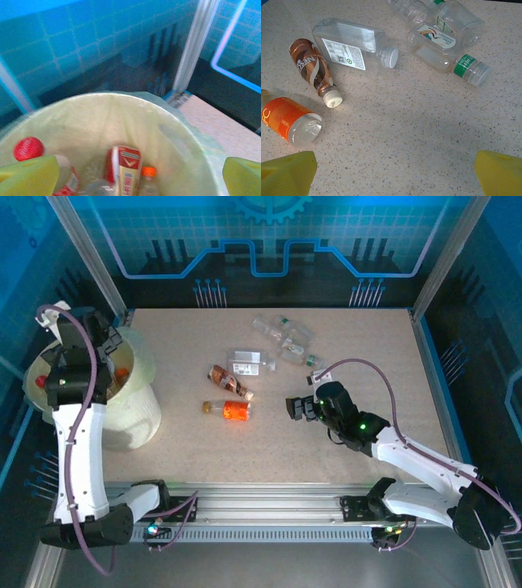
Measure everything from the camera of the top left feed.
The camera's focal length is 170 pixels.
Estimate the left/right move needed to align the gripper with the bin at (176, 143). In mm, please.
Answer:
55 to the right
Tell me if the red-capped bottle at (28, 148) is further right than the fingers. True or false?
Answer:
False.
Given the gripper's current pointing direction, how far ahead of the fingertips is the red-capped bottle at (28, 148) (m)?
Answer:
0.083
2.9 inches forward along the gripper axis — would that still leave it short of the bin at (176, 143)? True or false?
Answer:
True.
